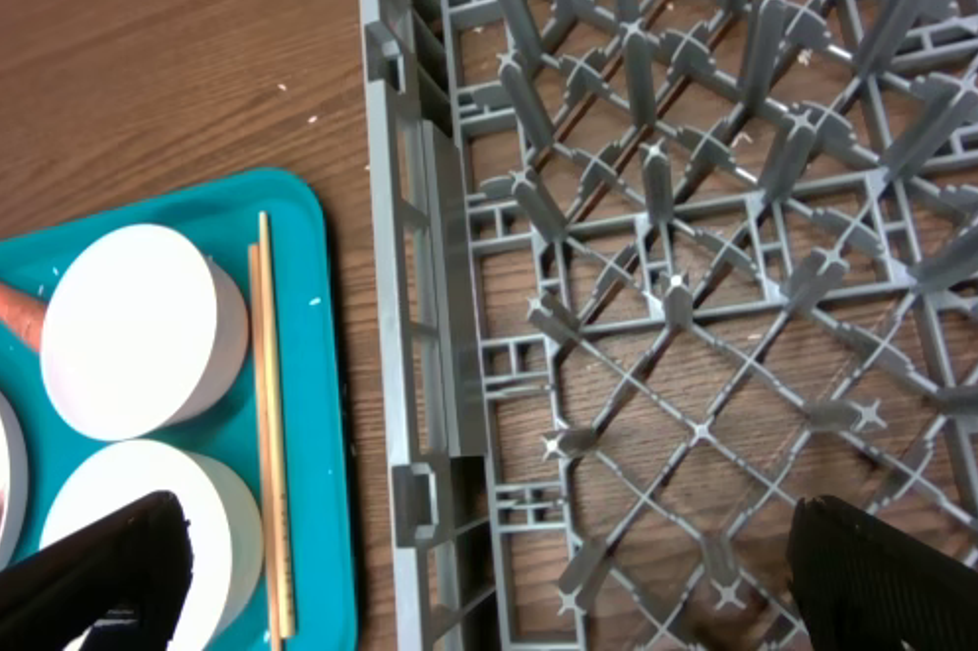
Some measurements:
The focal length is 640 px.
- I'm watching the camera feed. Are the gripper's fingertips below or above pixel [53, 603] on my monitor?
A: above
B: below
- A
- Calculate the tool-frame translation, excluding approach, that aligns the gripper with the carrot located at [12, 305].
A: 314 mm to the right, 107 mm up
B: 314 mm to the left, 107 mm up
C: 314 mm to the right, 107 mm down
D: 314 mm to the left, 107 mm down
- D
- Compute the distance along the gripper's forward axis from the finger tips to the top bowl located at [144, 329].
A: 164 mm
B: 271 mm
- B
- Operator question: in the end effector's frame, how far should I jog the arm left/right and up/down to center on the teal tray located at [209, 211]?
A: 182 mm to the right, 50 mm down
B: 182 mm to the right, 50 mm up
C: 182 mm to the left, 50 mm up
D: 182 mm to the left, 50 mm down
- D
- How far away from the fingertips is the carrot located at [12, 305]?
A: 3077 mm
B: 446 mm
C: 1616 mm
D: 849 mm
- B
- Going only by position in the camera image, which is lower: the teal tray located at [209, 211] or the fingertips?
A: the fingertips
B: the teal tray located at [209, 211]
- A
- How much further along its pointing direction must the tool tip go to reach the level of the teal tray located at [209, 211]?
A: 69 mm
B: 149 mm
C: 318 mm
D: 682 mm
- C
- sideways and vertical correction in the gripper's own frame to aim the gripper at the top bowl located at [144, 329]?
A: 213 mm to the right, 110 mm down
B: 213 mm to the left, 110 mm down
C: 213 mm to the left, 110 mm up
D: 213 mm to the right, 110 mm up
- B
